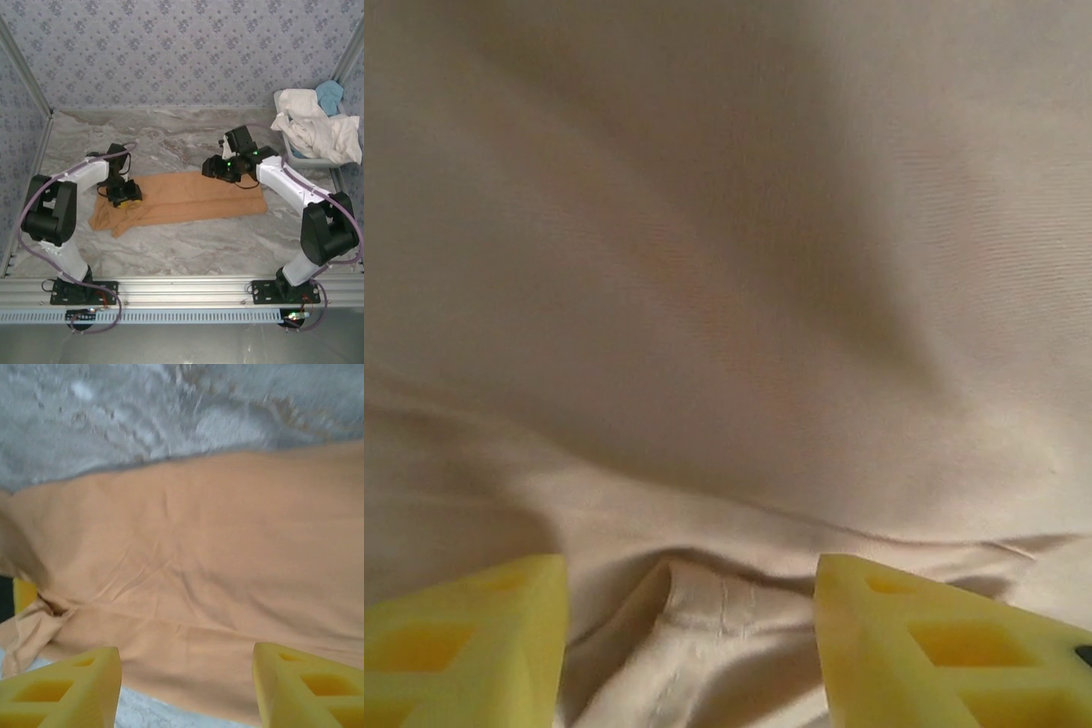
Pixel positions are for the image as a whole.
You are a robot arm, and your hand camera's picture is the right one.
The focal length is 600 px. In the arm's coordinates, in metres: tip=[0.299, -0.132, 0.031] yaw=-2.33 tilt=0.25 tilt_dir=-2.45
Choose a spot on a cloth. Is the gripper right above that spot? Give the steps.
Cloth: at (675, 302)
Going straight down, the gripper lands at: (668, 520)
Error right in the image: about 0.002 m
Error up in the image: about 0.042 m
Image right, in the arm's axes = (cos(yaw), sin(yaw)) = (cos(-2.33), sin(-2.33)) = (-0.688, -0.725)
Image up, in the arm's axes = (-sin(yaw), cos(yaw)) = (0.725, -0.688)
Move = error right * image right + error up * image up = 0.002 * (-0.688, -0.725) + 0.042 * (0.725, -0.688) = (0.029, -0.030) m
New position = tip + move = (0.299, -0.132) + (0.029, -0.030) = (0.328, -0.162) m
Distance to move = sqrt(0.029^2 + (-0.030)^2) = 0.042 m
Lined up (within 0.02 m)? 0.042 >= 0.02, so no
